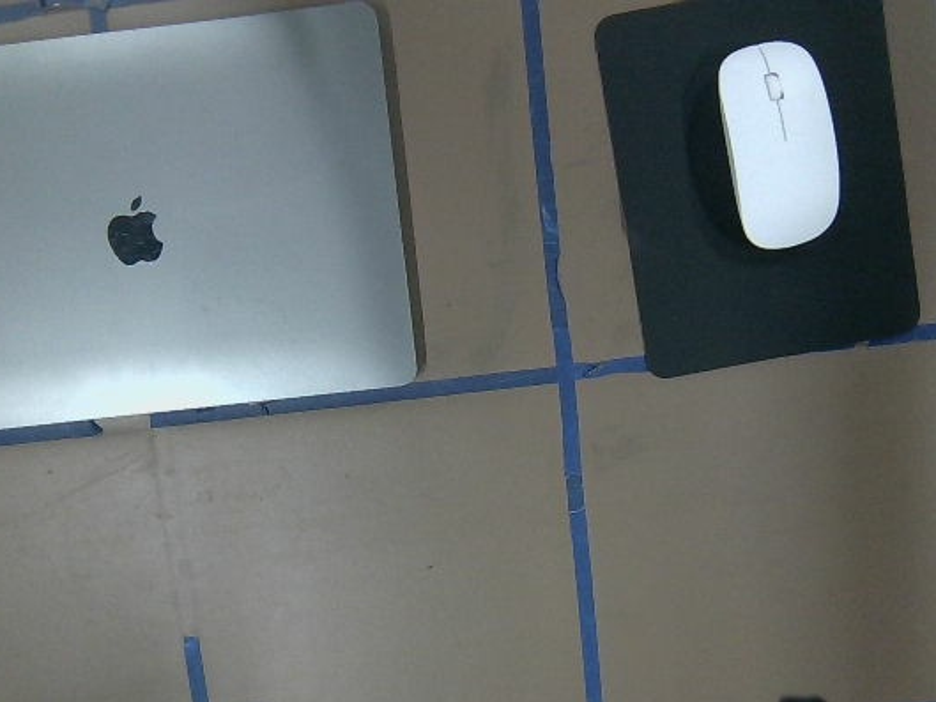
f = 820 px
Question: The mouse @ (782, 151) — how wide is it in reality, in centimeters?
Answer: 6.1 centimeters

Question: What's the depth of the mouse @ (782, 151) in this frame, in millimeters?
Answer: 452 millimeters

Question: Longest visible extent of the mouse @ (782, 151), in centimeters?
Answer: 11.3 centimeters

